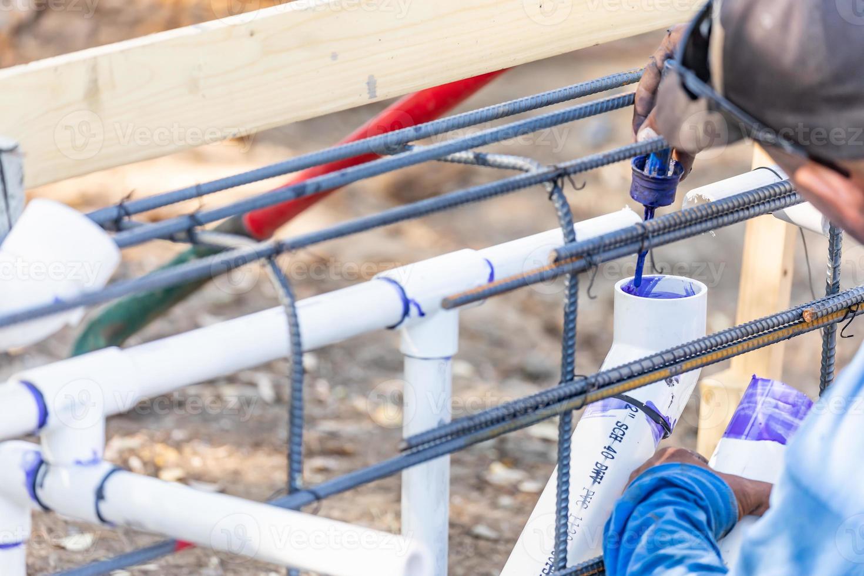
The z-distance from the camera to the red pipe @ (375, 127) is 1.43 meters.
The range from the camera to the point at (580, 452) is 1.15 meters.
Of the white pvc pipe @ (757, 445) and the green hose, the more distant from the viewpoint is the green hose.
